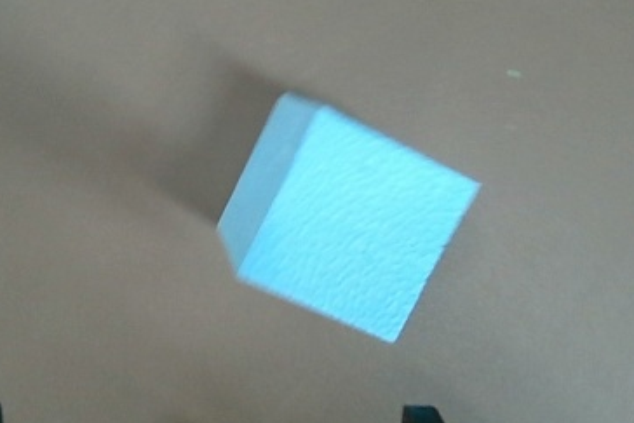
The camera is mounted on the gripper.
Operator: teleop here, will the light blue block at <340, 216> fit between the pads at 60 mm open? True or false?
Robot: false
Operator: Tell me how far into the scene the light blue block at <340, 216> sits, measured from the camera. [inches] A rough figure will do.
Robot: 8 in
